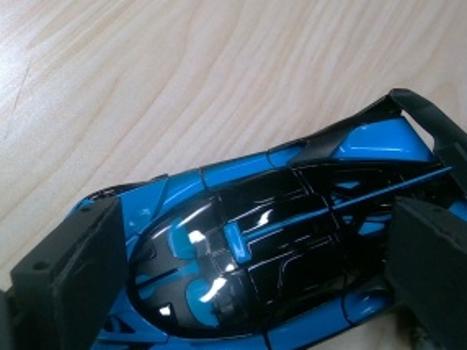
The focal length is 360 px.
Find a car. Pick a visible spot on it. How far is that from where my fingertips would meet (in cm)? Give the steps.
Where the fingertips would meet: pixel (250, 219), depth ~ 11.4 cm
Car: pixel (257, 229), depth ~ 9.8 cm
Ahead = object depth - fingertip depth = 9.8 - 11.4 = -1.6 cm
Right of the fingertips ~ 0.0 cm
Down from the fingertips ~ 0.2 cm
Distance = sqrt(ahead**2 + right**2 + down**2) = sqrt((-1.6)**2 + 0.0**2 + 0.2**2) = 1.6 cm
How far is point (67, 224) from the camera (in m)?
0.079
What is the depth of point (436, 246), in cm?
7.1
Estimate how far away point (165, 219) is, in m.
0.109
